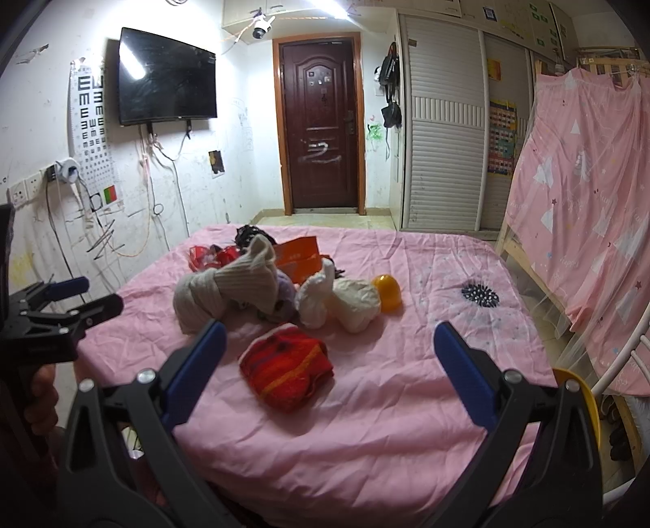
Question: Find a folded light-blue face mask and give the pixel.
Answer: I can't find the folded light-blue face mask in this picture.

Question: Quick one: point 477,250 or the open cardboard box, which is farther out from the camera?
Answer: This image doesn't seem to have an open cardboard box in it.

